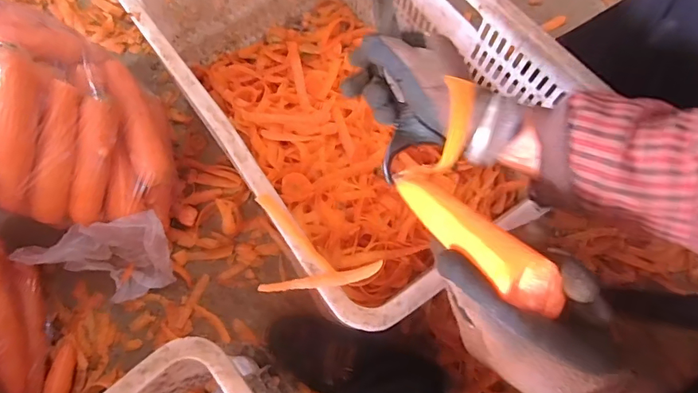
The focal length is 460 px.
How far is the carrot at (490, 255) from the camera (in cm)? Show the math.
Edges: (395, 187), (566, 302)
Physical size ≈ 14.9 cm
Size in the image = √((566 - 395)² + (302 - 187)²) = 206 px
Distance from the camera = focal length · physical size / size in the image = 460 · 14.9 / 206 = 33.3 cm
